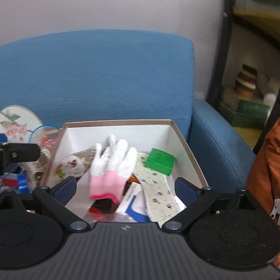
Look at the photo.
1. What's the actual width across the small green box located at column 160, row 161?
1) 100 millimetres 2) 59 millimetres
2
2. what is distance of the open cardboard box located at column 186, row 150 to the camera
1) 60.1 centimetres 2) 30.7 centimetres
2
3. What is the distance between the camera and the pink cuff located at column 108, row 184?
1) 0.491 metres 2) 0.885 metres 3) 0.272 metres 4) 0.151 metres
3
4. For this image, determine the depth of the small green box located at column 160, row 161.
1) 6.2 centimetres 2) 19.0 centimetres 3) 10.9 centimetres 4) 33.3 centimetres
4
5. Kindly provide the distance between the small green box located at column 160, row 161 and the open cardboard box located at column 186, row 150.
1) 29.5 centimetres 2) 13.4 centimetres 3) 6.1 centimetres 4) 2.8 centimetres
3
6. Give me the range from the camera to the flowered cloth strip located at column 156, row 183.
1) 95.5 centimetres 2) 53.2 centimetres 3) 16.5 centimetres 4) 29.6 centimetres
4
